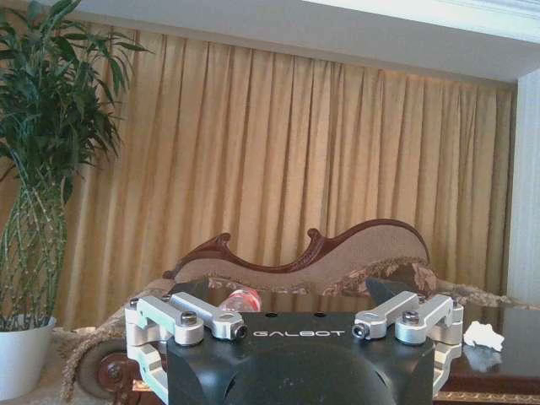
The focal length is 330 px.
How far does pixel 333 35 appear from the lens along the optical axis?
7.245 ft

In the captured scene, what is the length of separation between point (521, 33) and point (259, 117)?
1772 mm

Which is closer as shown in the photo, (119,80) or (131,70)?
(119,80)

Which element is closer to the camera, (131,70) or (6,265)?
(6,265)

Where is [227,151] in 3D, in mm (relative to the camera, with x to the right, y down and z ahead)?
(-340, -429, 2579)

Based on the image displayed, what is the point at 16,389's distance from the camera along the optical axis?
1659 mm

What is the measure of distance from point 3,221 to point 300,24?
243.4 cm

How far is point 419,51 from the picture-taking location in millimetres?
2301

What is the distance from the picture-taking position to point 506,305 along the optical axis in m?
1.51

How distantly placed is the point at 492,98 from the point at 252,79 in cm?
214.5

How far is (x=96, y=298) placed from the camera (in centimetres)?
239.6

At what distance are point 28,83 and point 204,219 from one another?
52.75 inches

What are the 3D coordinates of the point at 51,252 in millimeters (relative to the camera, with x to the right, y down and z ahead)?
(-1234, 258, 1848)

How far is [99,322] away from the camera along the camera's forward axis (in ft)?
7.55

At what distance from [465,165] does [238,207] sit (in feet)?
6.60

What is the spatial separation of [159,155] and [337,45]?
1528mm

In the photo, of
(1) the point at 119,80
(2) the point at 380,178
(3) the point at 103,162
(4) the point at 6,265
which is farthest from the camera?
(2) the point at 380,178

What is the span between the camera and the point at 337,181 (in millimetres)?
2703

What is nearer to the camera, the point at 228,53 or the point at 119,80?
the point at 119,80

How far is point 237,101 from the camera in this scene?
2600 mm

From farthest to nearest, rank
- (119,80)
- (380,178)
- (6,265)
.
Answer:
1. (380,178)
2. (119,80)
3. (6,265)

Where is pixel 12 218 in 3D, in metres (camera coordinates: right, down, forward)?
(-1.315, 0.062, 1.672)

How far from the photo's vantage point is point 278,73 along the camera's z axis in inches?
104.54
